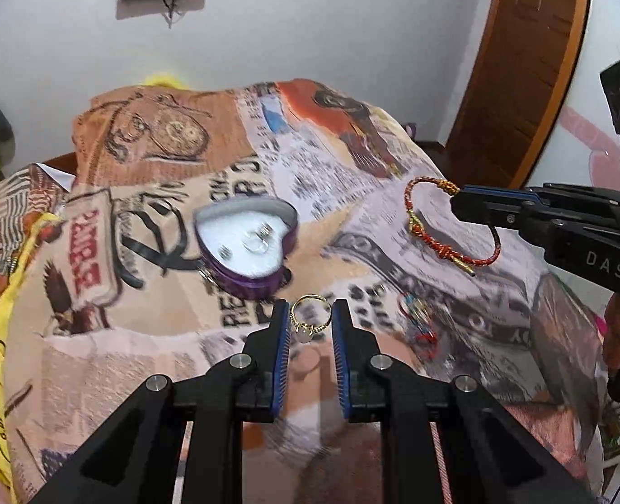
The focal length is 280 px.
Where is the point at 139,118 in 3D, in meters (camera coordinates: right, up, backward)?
(-0.331, 0.254, -0.416)

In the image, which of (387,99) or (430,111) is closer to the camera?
(387,99)

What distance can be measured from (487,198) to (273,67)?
143.3cm

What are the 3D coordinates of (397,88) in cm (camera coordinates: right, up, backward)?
(58.8, 108.8, -156.4)

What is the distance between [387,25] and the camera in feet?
3.861

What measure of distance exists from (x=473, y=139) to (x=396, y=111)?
2.115 feet

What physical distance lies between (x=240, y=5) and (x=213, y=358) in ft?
4.623

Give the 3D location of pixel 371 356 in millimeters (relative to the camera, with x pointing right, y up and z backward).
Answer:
(20, -34, -84)

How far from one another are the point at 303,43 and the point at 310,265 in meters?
1.403

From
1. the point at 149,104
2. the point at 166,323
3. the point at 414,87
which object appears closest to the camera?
the point at 166,323

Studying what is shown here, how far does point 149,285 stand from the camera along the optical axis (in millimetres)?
222

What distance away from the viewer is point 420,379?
0.071 meters

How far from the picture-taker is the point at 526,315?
0.191 metres

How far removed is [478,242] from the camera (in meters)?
0.313

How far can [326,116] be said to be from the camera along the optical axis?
0.623 metres

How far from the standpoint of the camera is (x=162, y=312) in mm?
207

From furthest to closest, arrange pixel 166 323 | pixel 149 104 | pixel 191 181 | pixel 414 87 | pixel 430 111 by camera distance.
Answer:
pixel 430 111
pixel 414 87
pixel 149 104
pixel 191 181
pixel 166 323

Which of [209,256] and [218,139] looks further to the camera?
[218,139]

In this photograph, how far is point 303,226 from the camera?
302 mm

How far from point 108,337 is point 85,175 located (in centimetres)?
34.8

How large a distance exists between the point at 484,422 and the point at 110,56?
1.500 m

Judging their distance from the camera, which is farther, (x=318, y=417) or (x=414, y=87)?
(x=414, y=87)

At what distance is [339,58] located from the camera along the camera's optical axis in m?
1.276
